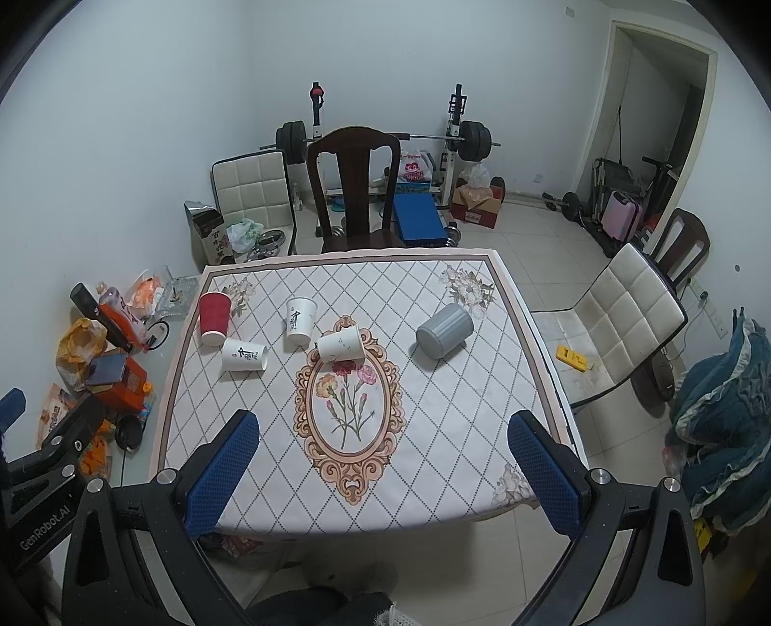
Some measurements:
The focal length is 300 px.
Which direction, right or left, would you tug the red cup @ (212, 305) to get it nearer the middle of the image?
Right

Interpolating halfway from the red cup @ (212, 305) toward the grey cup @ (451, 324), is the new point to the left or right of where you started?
Right

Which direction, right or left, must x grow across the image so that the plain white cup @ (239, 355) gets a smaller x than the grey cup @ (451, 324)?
Right

